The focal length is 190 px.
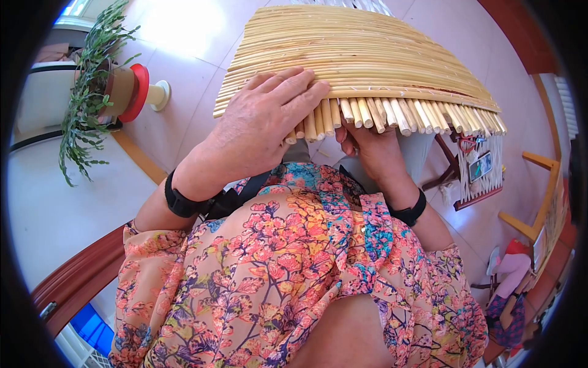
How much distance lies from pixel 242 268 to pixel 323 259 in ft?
0.230

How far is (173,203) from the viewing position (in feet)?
0.601

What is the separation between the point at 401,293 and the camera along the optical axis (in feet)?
0.440

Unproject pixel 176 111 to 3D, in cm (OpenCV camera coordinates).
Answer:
(-65.5, -38.7, 83.4)

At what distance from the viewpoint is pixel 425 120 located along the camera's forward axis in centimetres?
16.1

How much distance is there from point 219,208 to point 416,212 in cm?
27.0

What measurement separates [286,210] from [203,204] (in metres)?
0.106

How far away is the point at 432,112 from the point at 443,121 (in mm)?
17

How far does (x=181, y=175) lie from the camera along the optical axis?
0.172 meters

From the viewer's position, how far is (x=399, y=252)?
16.4 cm

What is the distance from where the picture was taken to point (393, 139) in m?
0.206

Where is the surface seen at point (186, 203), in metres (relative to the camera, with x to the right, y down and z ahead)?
(-0.121, 0.024, 0.183)

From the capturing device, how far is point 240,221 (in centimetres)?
17.5

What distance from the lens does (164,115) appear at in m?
0.792

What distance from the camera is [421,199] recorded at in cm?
24.1

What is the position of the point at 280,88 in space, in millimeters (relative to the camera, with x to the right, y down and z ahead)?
(-13, -86, 158)

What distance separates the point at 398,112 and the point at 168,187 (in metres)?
0.271
